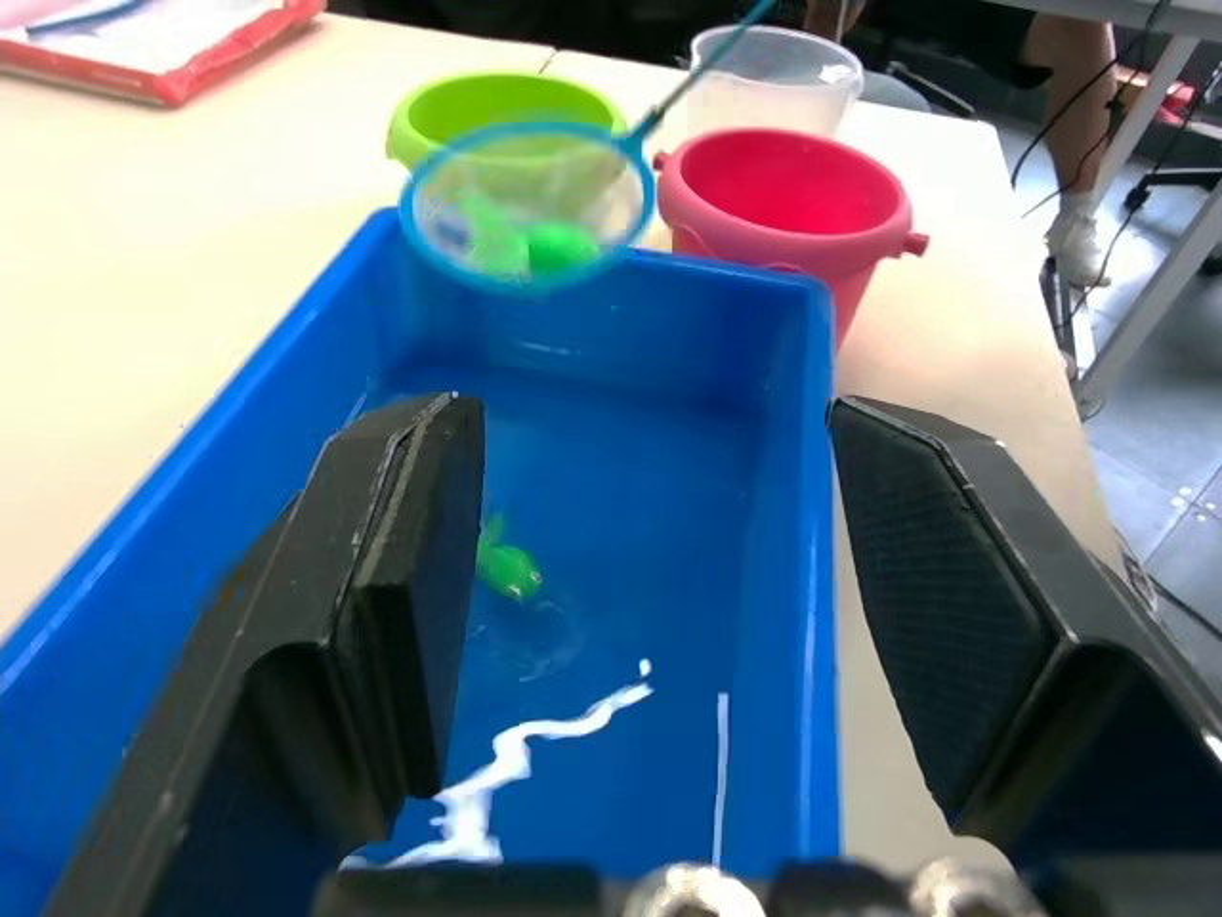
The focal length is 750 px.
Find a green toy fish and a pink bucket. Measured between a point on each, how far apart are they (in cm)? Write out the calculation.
Green toy fish: pixel (506, 568), depth ~ 24.7 cm
Pink bucket: pixel (791, 201), depth ~ 38.7 cm
Difference across the image ~ 21.1 cm
Depth difference = 38.7 - 24.7 = 14.0 cm
Distance = sqrt(difference across the image**2 + depth difference**2) = sqrt(21.1**2 + 14.0**2) = 25.3 cm
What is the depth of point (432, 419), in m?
0.07
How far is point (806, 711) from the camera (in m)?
0.17
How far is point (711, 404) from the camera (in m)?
0.32
